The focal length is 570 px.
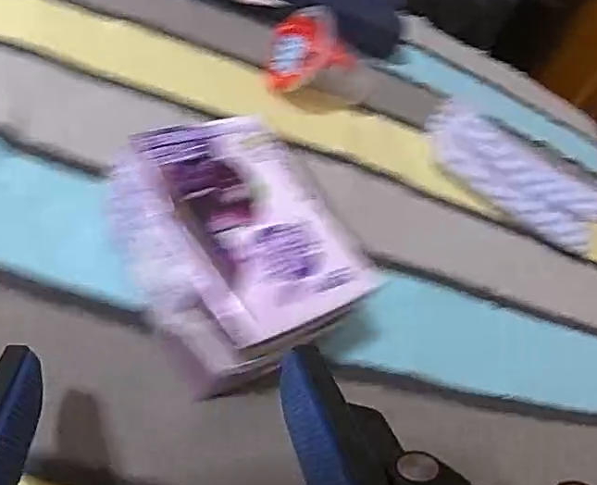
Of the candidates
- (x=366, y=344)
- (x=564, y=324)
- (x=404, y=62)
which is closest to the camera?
(x=366, y=344)

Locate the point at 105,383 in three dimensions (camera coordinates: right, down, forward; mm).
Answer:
(-50, 38, 142)

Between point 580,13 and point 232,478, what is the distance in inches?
28.49

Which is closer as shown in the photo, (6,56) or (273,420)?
(273,420)

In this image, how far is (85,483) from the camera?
4.86 inches

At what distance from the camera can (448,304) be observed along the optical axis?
22.5cm

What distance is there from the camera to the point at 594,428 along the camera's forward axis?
223 millimetres

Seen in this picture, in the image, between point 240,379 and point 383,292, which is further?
point 383,292

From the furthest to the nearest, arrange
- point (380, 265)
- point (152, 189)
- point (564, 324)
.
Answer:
point (564, 324)
point (380, 265)
point (152, 189)

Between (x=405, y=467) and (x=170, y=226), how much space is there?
83mm

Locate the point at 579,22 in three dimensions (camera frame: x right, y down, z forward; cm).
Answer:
(38.3, -27.0, 64.1)

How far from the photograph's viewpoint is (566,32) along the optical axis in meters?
0.661

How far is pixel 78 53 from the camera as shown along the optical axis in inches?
8.53

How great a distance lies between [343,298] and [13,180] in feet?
0.356

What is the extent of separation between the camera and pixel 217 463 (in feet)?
0.470

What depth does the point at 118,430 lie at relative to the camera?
136mm

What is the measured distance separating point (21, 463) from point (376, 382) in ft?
0.396

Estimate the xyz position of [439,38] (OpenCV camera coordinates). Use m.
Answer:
(0.110, -0.148, 0.398)

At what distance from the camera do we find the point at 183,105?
225mm

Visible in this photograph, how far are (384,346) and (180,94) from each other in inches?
5.10

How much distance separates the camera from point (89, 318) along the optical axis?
0.150 meters

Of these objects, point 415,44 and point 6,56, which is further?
point 415,44

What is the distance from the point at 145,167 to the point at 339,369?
0.088m
